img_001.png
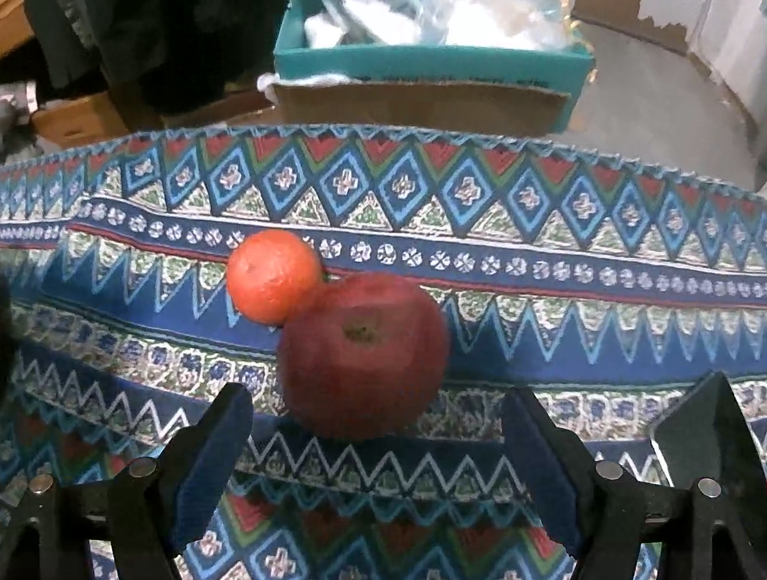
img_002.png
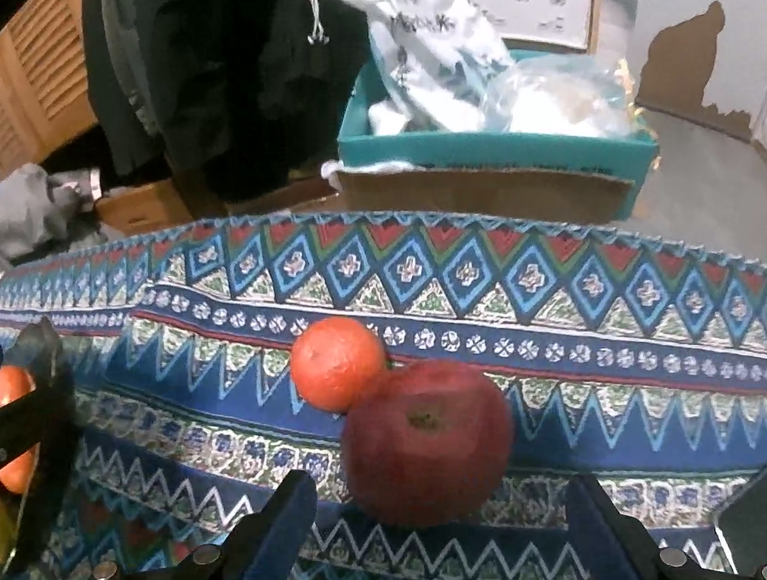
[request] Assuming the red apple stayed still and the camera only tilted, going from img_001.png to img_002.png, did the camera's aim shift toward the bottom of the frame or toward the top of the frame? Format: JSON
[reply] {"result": "toward the top of the frame"}
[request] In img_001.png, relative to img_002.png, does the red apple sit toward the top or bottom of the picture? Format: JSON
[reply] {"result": "top"}
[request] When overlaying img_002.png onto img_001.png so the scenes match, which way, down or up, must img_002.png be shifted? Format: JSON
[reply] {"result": "up"}
